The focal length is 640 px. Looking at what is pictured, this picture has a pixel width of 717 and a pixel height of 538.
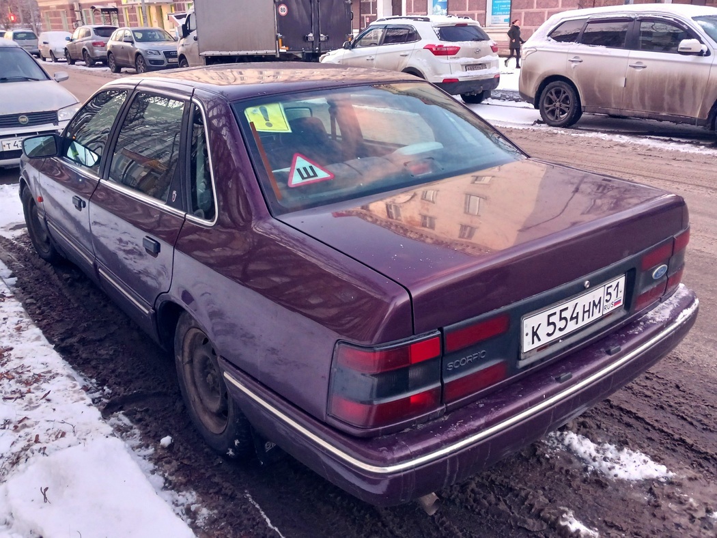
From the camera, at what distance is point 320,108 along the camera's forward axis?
2939 mm

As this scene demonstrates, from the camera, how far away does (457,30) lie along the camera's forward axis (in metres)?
12.7

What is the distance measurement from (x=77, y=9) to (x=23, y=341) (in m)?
52.5

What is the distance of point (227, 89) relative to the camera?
285 cm

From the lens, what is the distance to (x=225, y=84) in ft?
9.71

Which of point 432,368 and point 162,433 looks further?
point 162,433

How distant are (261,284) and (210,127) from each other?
0.85 meters

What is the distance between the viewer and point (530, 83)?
1091 centimetres

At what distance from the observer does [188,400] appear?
3102 mm

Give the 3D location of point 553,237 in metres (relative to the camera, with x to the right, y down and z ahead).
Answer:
(0.68, -0.11, 2.22)

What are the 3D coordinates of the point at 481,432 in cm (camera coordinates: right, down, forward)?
(39, 52, 205)

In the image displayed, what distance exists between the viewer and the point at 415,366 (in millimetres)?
1958

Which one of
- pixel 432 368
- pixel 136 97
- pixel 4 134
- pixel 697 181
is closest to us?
pixel 432 368

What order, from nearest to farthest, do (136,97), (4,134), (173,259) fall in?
(173,259), (136,97), (4,134)

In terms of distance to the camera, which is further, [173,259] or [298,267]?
[173,259]

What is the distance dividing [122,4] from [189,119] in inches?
1901

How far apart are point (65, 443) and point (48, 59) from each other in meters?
38.5

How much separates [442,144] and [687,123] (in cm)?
744

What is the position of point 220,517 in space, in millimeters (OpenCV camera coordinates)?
(-558, 1001, 2578)

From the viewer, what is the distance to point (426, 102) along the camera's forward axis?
3385 mm

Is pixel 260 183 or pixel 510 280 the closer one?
pixel 510 280

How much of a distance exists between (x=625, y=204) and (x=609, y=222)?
0.24 metres

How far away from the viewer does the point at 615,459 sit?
2773 mm
